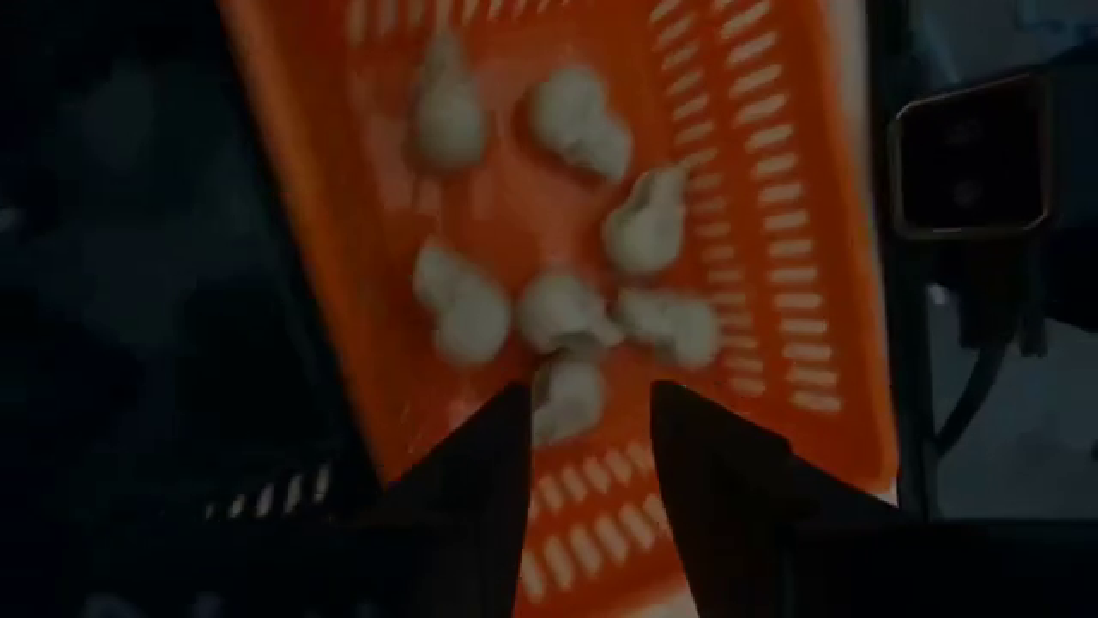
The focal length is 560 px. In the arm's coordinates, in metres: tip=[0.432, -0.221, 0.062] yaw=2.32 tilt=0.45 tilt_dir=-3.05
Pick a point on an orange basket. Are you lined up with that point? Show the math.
Orange basket: at (714, 66)
Going straight down, the gripper lands at: (548, 385)
Offset right in the picture ~ 0.046 m
Offset up in the picture ~ 0.088 m
Picture right, in the arm's axes = (cos(yaw), sin(yaw)) = (cos(2.32), sin(2.32)) = (-0.681, 0.732)
Picture up, in the arm's axes = (-sin(yaw), cos(yaw)) = (-0.732, -0.681)
Move = offset right * picture right + offset up * picture up = 0.046 * (-0.681, 0.732) + 0.088 * (-0.732, -0.681) = (-0.096, -0.026) m
Goal = tip + move = (0.432, -0.221) + (-0.096, -0.026) = (0.336, -0.247) m
Distance to move = sqrt((-0.096)**2 + (-0.026)**2) = 0.099 m
Lined up (within 0.02 m)? 0.099 >= 0.02, so no
